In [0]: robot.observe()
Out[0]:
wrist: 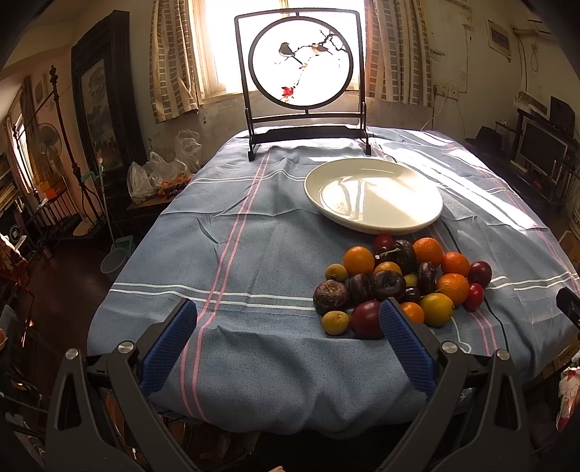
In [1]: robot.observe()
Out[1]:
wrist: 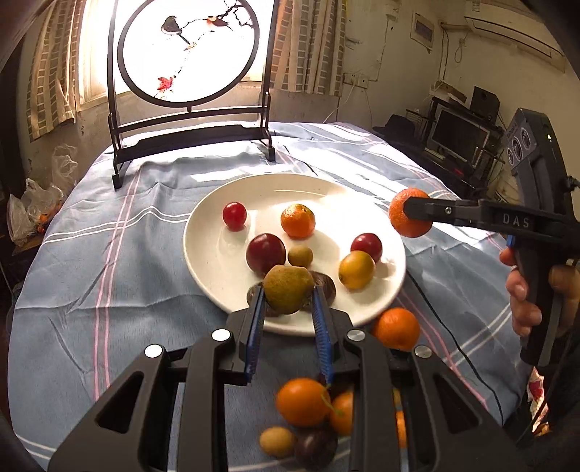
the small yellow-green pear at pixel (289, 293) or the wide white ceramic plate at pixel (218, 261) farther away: the wide white ceramic plate
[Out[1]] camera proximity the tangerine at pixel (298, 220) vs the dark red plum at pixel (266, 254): the dark red plum
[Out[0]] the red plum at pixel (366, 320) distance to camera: 186 millimeters
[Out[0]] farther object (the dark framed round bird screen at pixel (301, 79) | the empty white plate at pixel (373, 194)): the dark framed round bird screen
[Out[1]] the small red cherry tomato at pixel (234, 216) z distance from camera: 263 millimeters
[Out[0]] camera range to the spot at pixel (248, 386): 165 millimeters
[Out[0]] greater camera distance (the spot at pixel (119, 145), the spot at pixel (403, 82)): the spot at pixel (119, 145)
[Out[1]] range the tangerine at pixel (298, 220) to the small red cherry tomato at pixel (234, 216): 76 millimeters
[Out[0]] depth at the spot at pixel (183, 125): 1230 millimeters
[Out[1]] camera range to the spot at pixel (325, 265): 250 millimeters
